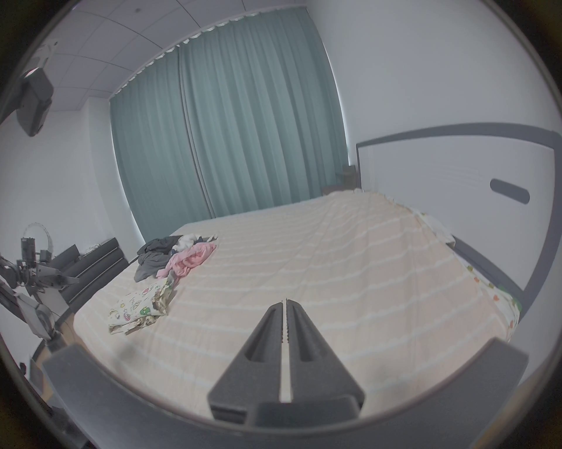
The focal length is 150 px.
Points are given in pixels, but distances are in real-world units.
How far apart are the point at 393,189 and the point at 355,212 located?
0.382 metres

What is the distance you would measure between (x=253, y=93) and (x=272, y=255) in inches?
66.87

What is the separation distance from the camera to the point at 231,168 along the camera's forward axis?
1.620m

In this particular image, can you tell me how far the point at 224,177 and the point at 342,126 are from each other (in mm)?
1467

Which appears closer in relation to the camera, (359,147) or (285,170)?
(359,147)

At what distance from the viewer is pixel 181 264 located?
0.656 metres

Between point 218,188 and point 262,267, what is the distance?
56.83 inches

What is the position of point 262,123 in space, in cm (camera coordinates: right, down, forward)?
(-19.7, -108.7, 143.3)

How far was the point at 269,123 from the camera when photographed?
142.2cm

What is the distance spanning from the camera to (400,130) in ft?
1.978

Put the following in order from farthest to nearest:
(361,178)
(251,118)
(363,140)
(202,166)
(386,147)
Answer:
(202,166) > (251,118) > (361,178) > (363,140) > (386,147)

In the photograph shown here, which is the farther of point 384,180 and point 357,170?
point 357,170

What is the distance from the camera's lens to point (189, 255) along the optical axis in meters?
0.686

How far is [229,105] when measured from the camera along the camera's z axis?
1350mm

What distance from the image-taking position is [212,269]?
65.4 centimetres

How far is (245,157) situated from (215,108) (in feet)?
2.310

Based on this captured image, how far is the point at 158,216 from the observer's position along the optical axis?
6.238ft

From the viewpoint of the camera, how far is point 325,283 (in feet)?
1.473

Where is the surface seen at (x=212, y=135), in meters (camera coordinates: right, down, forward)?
(-0.780, -1.017, 1.492)

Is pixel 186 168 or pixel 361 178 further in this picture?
pixel 186 168

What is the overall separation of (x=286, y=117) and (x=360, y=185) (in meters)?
1.039

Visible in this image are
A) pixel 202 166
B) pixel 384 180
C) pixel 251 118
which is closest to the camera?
pixel 384 180

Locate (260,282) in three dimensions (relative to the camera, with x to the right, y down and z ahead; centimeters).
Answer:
(-7.1, 20.8, 51.8)
